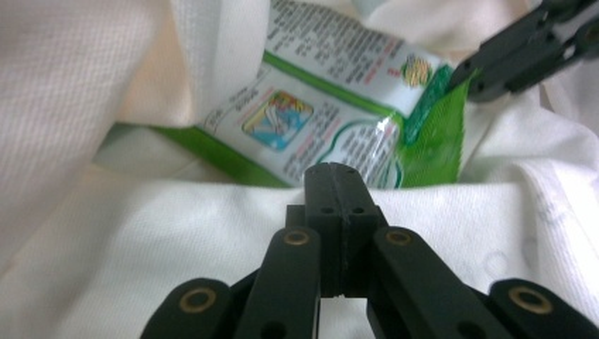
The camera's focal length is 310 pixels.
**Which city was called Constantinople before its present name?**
Istanbul was formerly called Constantinople.

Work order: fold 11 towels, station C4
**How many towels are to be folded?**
The work order calls for 11 towels.

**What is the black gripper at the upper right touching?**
It appears to be touching the green corner of a printed packet.

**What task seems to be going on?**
Handling a packet among white cloth

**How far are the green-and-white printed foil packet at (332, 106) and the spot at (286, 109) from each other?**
About 2.0 centimeters.

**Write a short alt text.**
Two black grippers near a green and white packet partly covered by white fabric.

